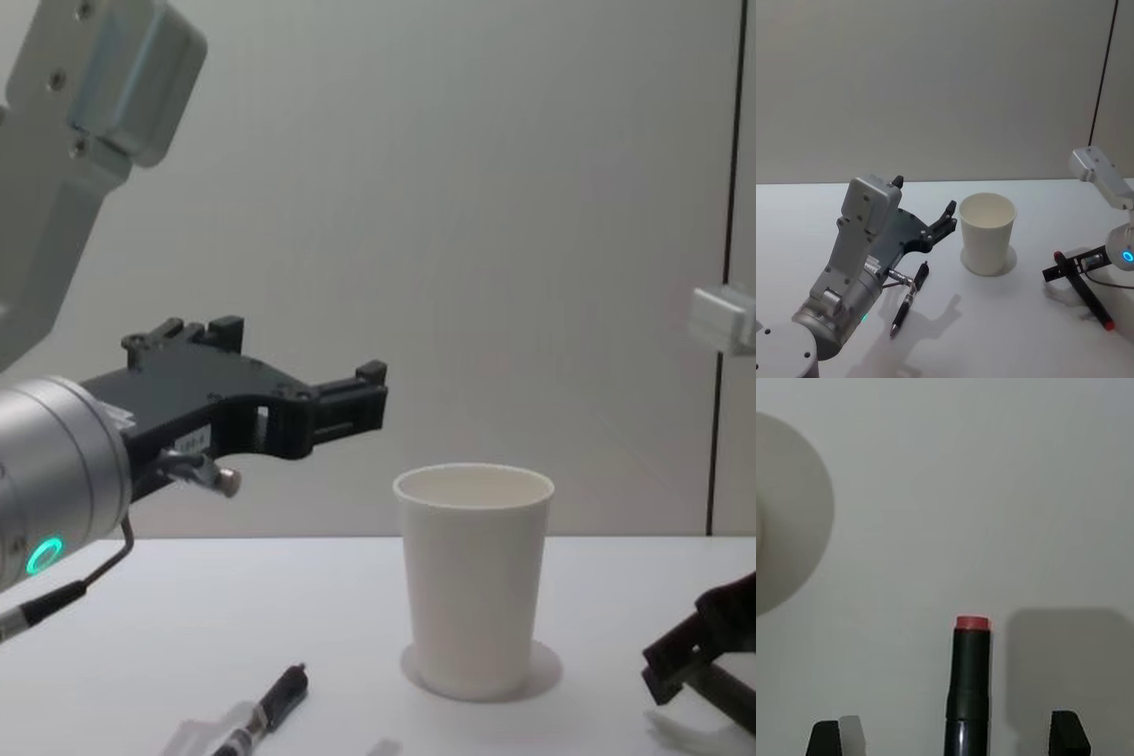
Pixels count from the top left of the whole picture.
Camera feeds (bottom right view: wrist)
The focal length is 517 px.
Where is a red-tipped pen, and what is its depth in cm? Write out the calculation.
Location: (963, 687)
Opposite edges: (946, 725), (988, 728)
Size in pixels = sqrt((988 - 946)^2 + (728 - 725)^2) = 42 px
Real size ≈ 1.4 cm
Distance = focal length * real size / size in pixels = 517 * 1.4 / 42 = 17.2 cm
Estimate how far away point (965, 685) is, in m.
0.180
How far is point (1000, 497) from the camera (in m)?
0.212
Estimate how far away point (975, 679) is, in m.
0.180
